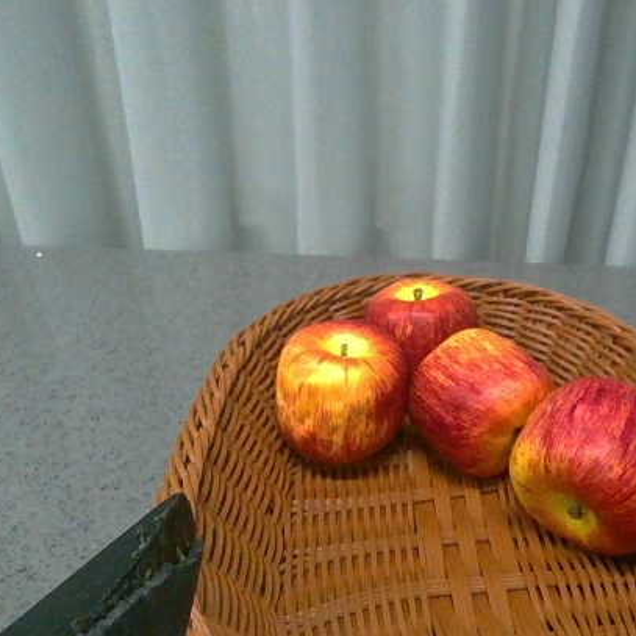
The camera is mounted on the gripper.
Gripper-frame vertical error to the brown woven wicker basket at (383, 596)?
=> In gripper coordinates, the vertical correction needed to align with the brown woven wicker basket at (383, 596) is 0.137 m down.
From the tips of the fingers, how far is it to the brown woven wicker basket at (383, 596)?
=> The distance from the fingertips to the brown woven wicker basket at (383, 596) is 0.169 m.
